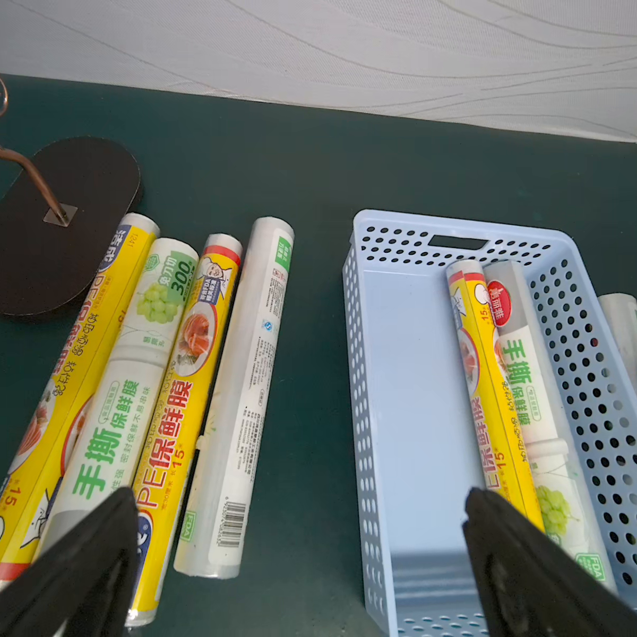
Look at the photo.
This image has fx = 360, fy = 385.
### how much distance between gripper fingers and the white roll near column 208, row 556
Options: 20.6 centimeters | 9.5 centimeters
20.6 centimeters

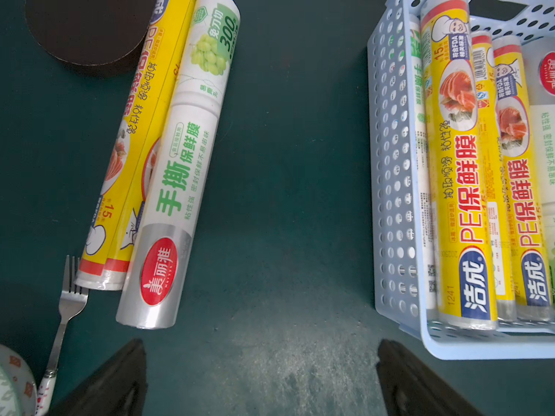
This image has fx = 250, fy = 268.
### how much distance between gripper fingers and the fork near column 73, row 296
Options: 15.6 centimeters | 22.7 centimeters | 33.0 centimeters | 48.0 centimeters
22.7 centimeters

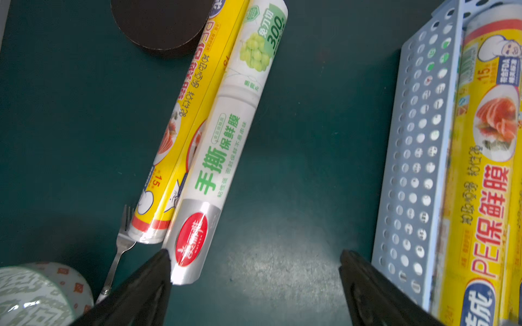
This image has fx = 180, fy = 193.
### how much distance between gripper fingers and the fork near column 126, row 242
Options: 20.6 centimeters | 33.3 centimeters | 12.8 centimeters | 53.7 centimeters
20.6 centimeters

